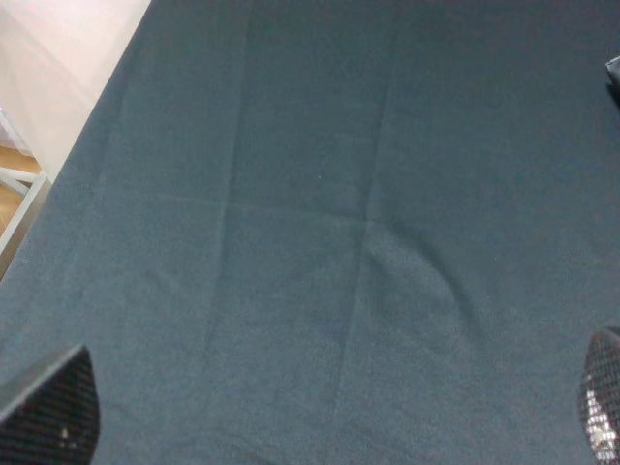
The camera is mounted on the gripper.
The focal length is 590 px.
Determine the distance from pixel x=195, y=135 to pixel x=185, y=410.
(A) 30.6 centimetres
(B) 13.4 centimetres
(C) 20.3 centimetres
(D) 8.9 centimetres
-> C
How far do you reckon pixel x=321, y=449 is from pixel x=207, y=360?
(A) 4.8 centimetres
(B) 8.3 centimetres
-> B
What's the depth of pixel x=32, y=333 in this frame?
(A) 35.2 centimetres
(B) 61.7 centimetres
-> A
Between pixel x=556, y=297 and pixel x=32, y=333, how far is it?
(A) 32.2 centimetres
(B) 21.6 centimetres
-> A
What is the depth value of pixel x=321, y=449?
(A) 32.3 centimetres
(B) 21.3 centimetres
-> A
Work out which of pixel x=195, y=135 and pixel x=556, y=297 is closer to the camera.
(A) pixel x=195, y=135
(B) pixel x=556, y=297
-> B
I'd like the distance from the camera to pixel x=185, y=410.
(A) 64.6 centimetres
(B) 17.0 centimetres
(C) 33.1 centimetres
-> C
How far is pixel x=207, y=360 from where the picture was taken?
(A) 34.6 centimetres
(B) 72.6 centimetres
-> A
